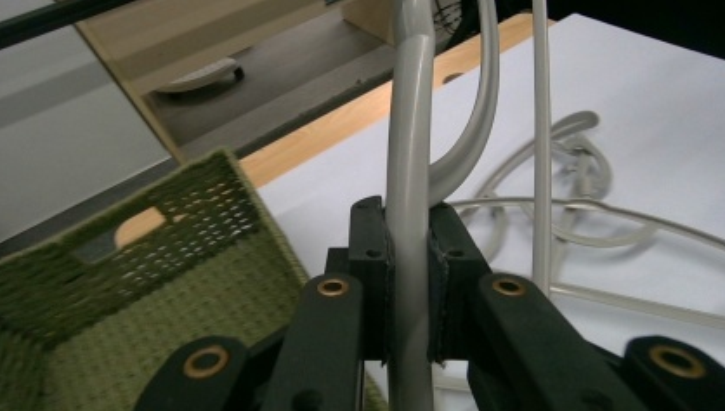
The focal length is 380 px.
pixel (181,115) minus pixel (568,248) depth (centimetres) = 140.6
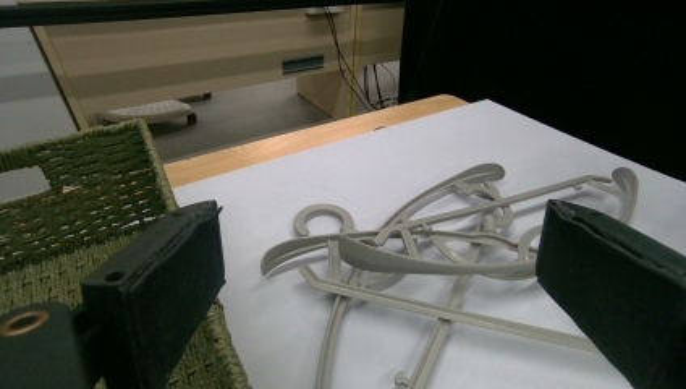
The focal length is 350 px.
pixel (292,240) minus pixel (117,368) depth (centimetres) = 28.6
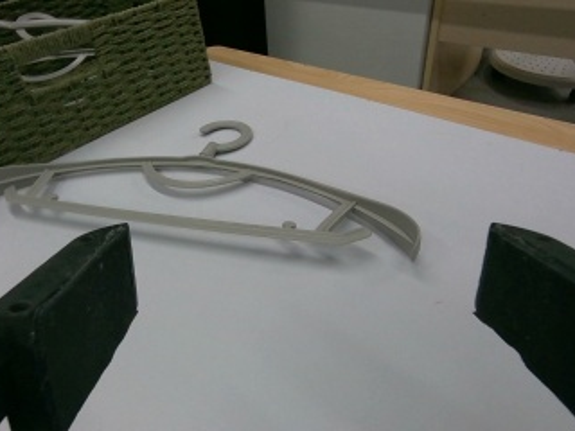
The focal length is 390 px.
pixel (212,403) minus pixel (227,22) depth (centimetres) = -126.7
